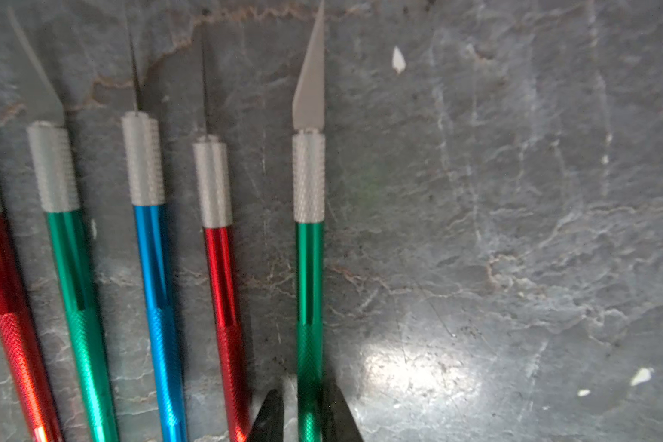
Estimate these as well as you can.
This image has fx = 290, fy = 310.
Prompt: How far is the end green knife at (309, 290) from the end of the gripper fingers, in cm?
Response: 4.2

